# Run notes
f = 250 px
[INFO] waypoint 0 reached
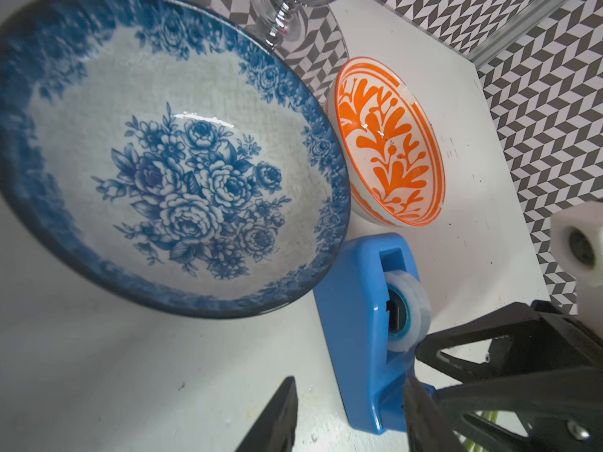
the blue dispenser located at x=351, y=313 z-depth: 0.15 m
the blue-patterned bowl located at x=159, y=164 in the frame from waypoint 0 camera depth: 0.14 m
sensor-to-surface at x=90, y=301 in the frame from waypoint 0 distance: 0.12 m
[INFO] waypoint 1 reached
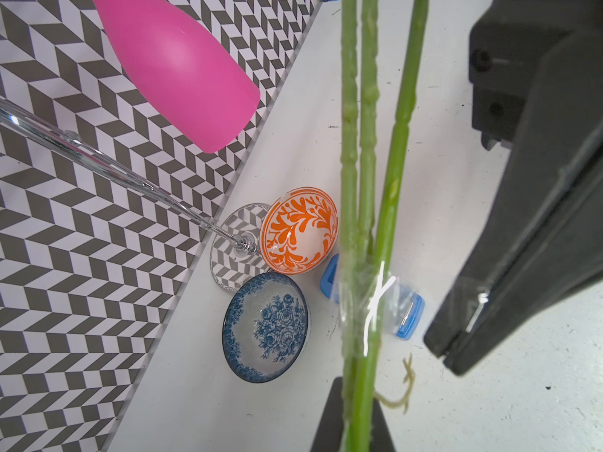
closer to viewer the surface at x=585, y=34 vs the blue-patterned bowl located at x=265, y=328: the surface at x=585, y=34
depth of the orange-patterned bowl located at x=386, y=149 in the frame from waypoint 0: 0.22 m
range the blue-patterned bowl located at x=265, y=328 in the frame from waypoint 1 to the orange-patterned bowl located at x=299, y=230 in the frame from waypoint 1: 0.13 m
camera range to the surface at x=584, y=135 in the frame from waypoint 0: 0.43 m
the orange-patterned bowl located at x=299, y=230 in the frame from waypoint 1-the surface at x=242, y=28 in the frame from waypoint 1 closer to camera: the orange-patterned bowl located at x=299, y=230 in the frame from waypoint 1
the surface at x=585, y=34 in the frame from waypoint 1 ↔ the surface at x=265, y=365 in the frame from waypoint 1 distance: 0.35 m
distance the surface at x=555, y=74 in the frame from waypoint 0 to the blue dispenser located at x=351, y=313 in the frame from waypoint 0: 0.67 m
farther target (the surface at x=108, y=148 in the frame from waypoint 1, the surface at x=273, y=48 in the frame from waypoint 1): the surface at x=273, y=48 in the frame from waypoint 1
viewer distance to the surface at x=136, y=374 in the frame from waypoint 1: 0.47 m
